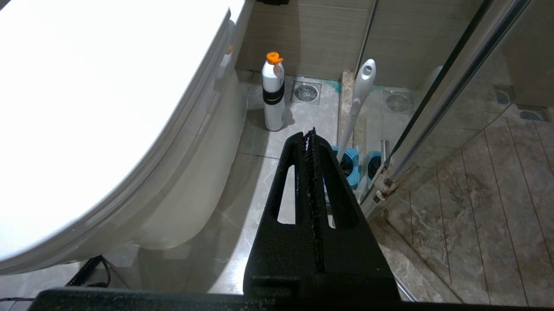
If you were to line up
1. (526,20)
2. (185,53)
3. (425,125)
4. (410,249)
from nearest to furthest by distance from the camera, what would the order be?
(526,20) → (425,125) → (185,53) → (410,249)

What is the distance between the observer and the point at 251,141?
0.882m

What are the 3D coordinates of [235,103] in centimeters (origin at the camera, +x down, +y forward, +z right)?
(-14.5, 81.3, -12.3)

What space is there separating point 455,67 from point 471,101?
0.049 m

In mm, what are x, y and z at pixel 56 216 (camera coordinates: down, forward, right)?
(72, 313, -251)

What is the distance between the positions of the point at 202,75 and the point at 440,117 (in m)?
0.333

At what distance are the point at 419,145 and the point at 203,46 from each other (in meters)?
0.351

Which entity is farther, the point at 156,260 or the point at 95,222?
the point at 156,260

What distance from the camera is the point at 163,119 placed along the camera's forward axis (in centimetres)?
37.0

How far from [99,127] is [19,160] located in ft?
0.333

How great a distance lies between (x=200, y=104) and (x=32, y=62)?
0.276 m

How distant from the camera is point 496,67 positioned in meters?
0.251

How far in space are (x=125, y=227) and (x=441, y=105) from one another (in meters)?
0.429

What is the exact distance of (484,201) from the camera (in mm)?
677

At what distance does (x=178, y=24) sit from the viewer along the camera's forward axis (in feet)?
1.597

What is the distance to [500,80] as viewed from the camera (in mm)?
265

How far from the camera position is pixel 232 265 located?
700 millimetres

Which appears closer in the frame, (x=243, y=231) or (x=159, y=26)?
(x=159, y=26)

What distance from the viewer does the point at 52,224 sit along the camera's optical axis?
0.311 metres

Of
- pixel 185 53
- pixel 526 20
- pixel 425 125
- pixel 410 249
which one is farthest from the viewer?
pixel 410 249

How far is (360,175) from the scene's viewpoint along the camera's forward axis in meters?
0.615

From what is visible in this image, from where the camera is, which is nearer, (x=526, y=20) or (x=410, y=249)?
(x=526, y=20)

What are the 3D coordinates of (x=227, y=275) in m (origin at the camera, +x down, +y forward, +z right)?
(0.304, 0.689, -0.124)
